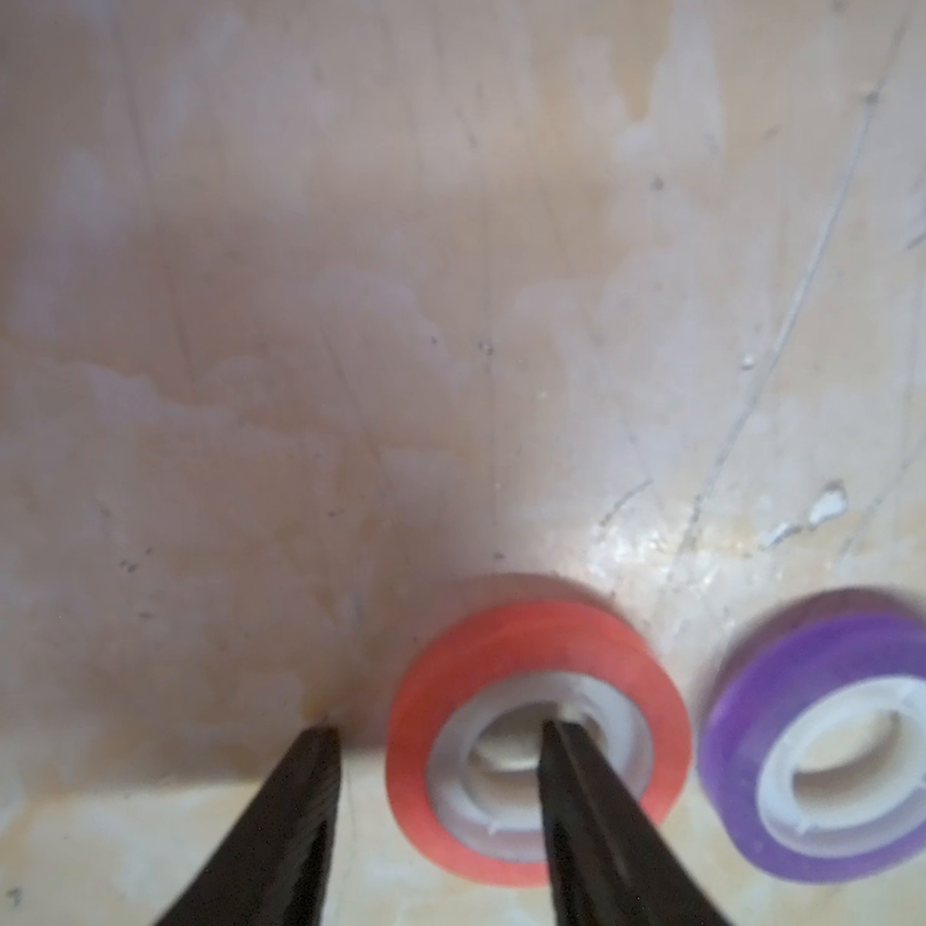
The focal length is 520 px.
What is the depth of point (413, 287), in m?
0.07
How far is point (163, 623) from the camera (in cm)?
8.5
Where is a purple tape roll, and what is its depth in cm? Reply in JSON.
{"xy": [834, 824], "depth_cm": 10.3}
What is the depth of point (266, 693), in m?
0.09
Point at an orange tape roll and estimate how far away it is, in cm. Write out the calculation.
Location: (535, 660)
Edge pixels: (393, 812), (660, 666)
Size in the image = √((660 − 393)² + (812 − 666)²) = 304 px
True size ≈ 5.3 cm
Depth = focal length × true size ÷ size in the image = 520 × 5.3 ÷ 304 = 9.1 cm
